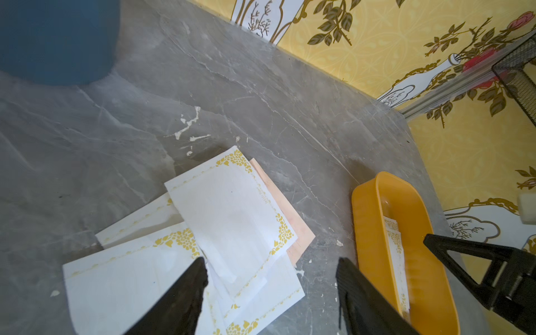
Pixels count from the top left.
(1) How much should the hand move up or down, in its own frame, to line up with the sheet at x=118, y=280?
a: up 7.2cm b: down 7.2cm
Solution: b
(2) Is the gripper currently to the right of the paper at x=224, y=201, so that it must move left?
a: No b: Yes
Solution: b
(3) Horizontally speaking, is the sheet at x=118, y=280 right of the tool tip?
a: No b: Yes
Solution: a
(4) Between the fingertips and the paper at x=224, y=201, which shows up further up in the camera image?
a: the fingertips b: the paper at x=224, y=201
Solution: b
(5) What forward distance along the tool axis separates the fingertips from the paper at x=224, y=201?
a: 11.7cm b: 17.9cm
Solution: a
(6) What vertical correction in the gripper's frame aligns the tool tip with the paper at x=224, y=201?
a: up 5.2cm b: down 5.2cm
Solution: b
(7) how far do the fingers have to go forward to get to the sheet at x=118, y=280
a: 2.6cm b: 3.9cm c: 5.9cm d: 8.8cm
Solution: b
